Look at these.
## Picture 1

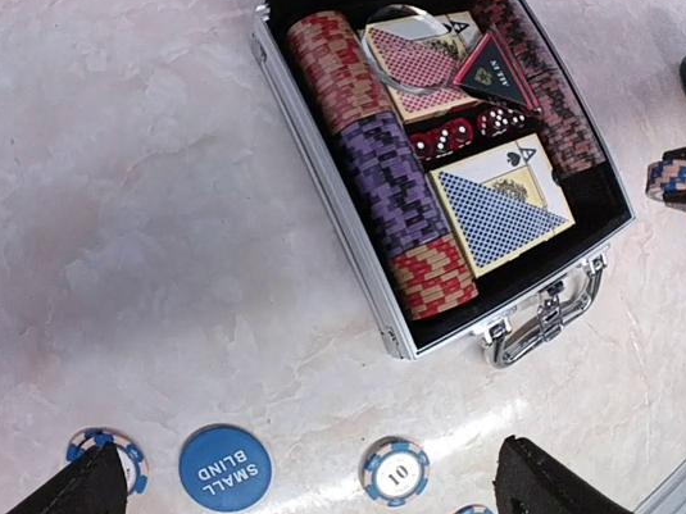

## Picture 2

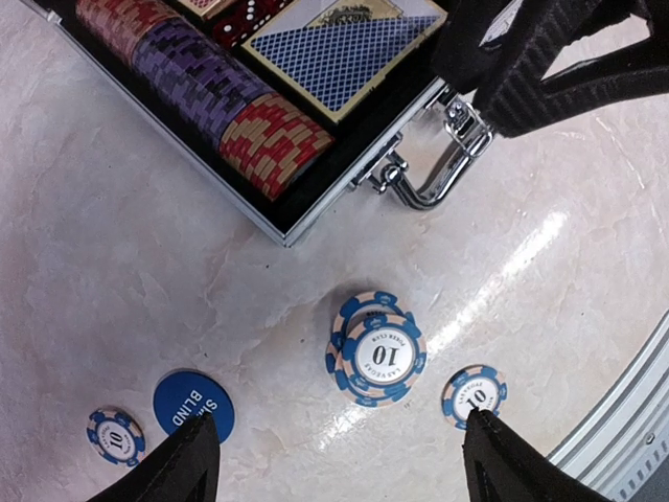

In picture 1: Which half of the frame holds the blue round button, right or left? Left
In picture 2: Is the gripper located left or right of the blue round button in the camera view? Right
